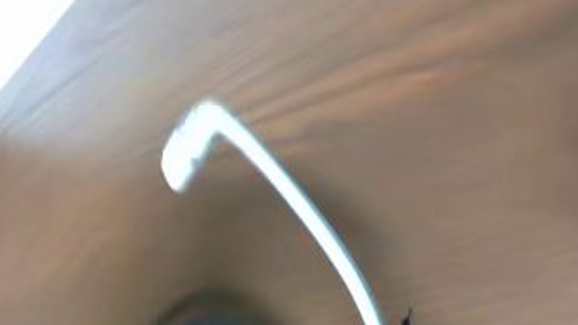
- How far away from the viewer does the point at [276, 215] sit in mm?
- approximately 296 mm
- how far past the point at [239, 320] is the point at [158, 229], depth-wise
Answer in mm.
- approximately 92 mm
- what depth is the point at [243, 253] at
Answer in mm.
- approximately 311 mm
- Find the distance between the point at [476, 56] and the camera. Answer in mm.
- approximately 218 mm
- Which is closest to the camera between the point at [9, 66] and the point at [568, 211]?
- the point at [568, 211]
